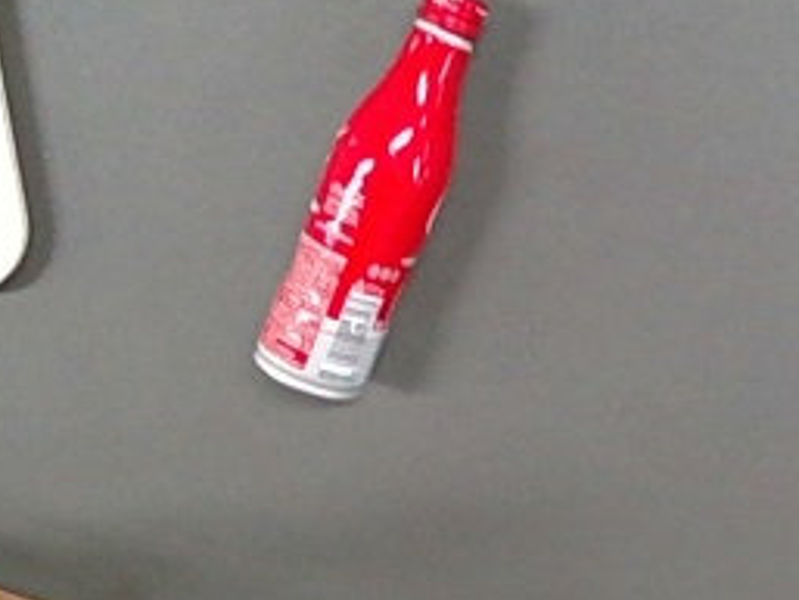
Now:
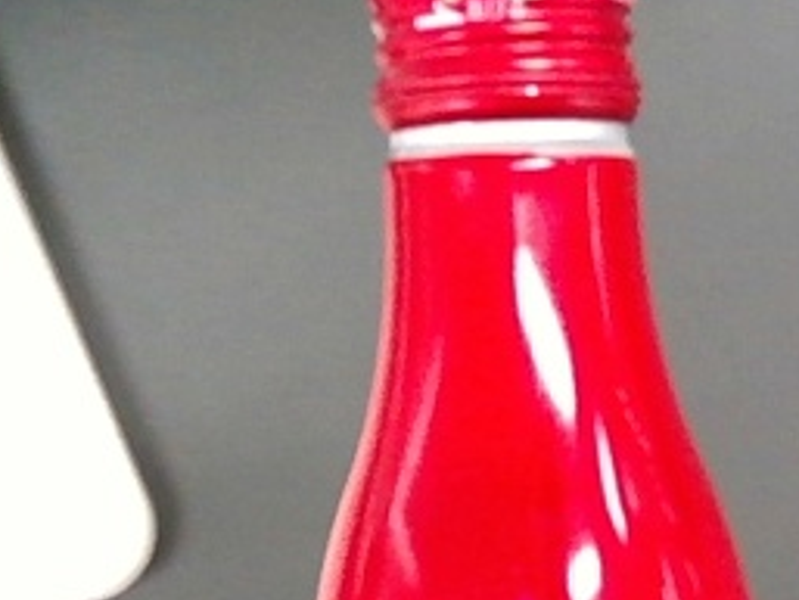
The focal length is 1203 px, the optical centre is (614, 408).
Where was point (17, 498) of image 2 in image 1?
out of view
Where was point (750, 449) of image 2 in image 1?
[554, 305]
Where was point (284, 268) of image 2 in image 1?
[183, 46]
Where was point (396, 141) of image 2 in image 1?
moved
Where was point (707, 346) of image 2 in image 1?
[532, 202]
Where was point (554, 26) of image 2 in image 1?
moved
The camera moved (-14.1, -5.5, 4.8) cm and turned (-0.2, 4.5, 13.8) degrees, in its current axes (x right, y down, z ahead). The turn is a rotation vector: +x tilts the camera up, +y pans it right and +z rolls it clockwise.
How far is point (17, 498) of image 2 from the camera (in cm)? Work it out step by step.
Match in image 1: out of view, so can't triangulate
Depth ~ 48.7 cm
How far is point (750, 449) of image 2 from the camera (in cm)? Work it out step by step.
Match in image 1: (554, 305)
Lens distortion: small
Corrected for the turn = (554, 305) rotated by (0.2, -4.5, -13.8) degrees = (436, 329)
Shift in x = 436 - 750 = -314 px
Pixels from centre = 436 - 614 = -178 px
Depth = (focal length * move right - pixels from centre * move ahead) / shift = (1203 * (-14.1) - (-178) * 4.8) / (-314) = (-16962.3 - (-854.4)) / (-314) = -16107.9 / (-314) = 51.3 cm
